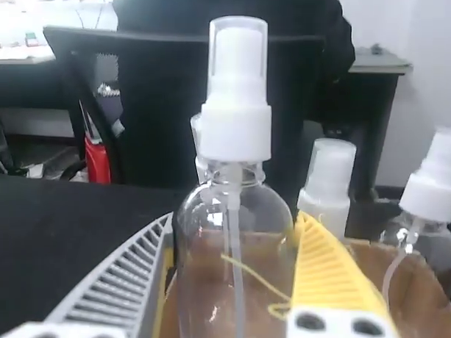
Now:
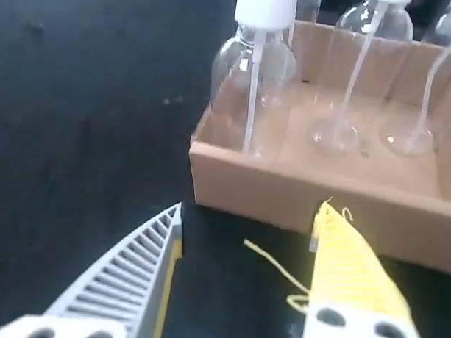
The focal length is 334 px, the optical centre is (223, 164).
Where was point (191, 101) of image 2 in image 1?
hidden
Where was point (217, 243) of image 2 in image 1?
out of view
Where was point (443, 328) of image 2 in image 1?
out of view
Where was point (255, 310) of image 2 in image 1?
out of view
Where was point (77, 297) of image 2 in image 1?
on the gripper
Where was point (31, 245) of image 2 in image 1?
out of view
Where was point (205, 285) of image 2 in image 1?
out of view
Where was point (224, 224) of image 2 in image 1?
out of view
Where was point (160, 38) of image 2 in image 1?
[97, 233]
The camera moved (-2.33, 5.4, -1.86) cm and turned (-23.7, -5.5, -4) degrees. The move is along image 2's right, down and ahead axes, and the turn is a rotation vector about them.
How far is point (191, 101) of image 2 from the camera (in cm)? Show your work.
Match in image 1: hidden, so can't triangulate
Depth by eye: about 28.8 cm
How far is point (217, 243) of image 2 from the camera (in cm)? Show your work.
Match in image 1: out of view, so can't triangulate
Depth by eye: about 20.0 cm
